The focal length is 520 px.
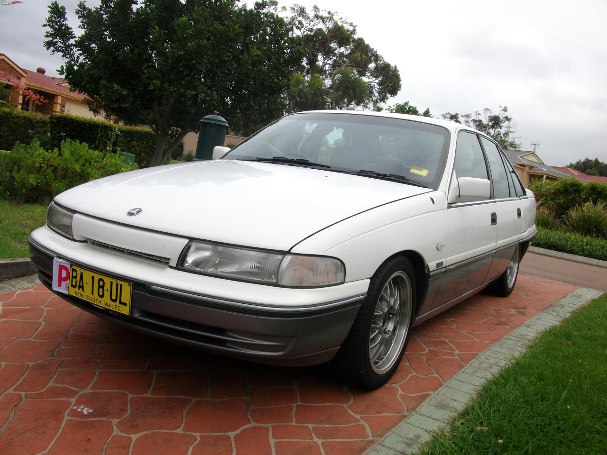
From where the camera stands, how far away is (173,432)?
89.2 inches

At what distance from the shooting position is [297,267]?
215 cm

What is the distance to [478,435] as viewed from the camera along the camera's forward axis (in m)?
2.38

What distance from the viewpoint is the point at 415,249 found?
111 inches

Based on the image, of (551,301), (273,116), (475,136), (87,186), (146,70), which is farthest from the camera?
(273,116)

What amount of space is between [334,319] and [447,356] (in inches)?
63.7

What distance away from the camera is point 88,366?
2.80 metres

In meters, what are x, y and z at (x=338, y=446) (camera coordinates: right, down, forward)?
(0.15, 0.97, 2.29)

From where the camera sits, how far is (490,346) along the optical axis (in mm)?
3838

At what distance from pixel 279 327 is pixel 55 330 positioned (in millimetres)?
1882

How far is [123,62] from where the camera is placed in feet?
37.3

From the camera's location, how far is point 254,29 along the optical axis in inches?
486

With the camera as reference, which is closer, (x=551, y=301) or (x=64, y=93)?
(x=551, y=301)

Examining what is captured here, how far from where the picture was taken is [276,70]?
12938 millimetres

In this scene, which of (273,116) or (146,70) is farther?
(273,116)

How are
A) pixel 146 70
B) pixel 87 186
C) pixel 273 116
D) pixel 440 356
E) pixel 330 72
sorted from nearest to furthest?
pixel 87 186, pixel 440 356, pixel 146 70, pixel 273 116, pixel 330 72

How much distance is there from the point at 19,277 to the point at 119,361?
73.4 inches

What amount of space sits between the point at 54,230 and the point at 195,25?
868 centimetres

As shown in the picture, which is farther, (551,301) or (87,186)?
(551,301)

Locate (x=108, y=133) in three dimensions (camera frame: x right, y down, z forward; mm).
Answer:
(-4343, -2100, 11500)

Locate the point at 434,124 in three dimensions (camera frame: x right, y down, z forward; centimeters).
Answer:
(95, -75, 376)

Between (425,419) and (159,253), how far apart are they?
1533mm

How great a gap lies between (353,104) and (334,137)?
1240 inches
